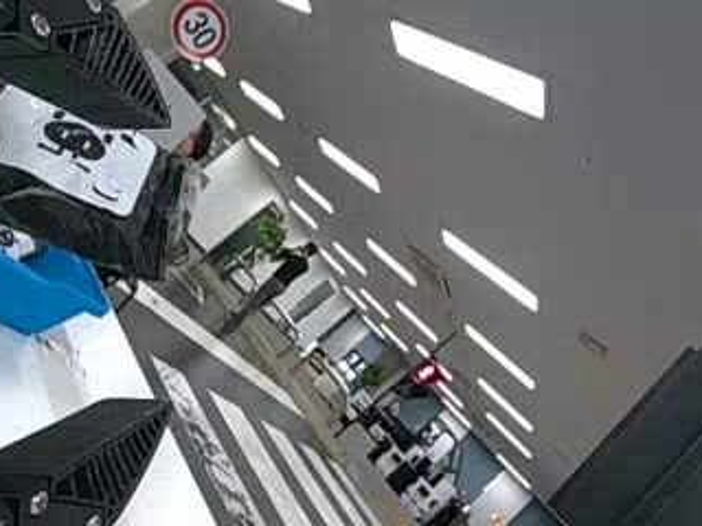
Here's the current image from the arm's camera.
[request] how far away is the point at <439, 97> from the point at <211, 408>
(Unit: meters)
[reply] approximately 2.87 meters
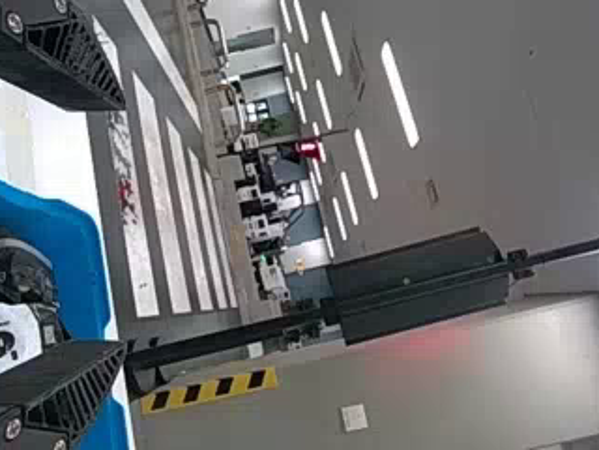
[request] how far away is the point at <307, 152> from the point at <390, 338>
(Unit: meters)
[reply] approximately 5.87 meters
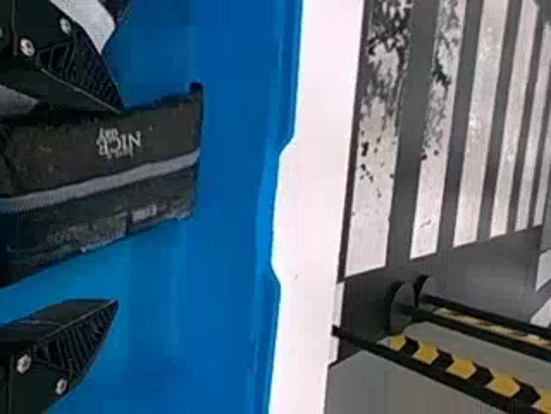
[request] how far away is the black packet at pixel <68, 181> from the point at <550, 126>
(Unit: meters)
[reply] approximately 5.97 meters
